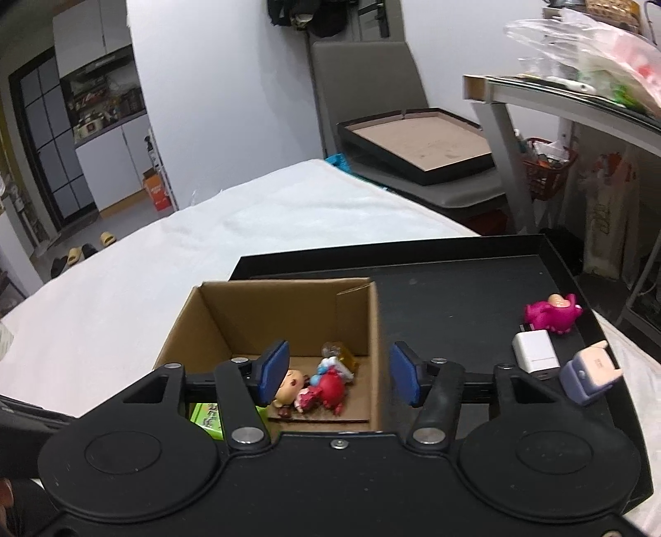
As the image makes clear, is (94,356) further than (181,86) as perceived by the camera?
No

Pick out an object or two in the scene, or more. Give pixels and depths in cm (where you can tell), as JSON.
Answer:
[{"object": "dark-framed glass door", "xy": [49, 136]}, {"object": "grey chair", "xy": [372, 103], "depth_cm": 82.1}]

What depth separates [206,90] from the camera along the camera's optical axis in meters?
1.21

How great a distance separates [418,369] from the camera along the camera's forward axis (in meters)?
0.09

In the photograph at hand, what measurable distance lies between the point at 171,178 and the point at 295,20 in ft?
3.16

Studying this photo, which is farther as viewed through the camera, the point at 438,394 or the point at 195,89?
the point at 195,89

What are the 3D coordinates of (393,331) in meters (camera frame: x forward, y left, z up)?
(0.305, -0.054, -0.058)

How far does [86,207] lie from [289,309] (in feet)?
10.68

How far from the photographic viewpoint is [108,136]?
1.79 m

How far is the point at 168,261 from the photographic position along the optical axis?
481 millimetres

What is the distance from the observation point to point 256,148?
4.898 feet

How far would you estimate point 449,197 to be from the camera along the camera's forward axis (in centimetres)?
55.6

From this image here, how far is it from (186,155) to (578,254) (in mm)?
1635

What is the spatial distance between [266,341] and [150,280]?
30.6 centimetres

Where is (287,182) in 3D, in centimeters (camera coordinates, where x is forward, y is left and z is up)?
(65.5, 11.5, 19.9)

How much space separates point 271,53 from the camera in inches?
49.51

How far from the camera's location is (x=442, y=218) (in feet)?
1.47

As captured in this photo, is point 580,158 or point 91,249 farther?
point 91,249
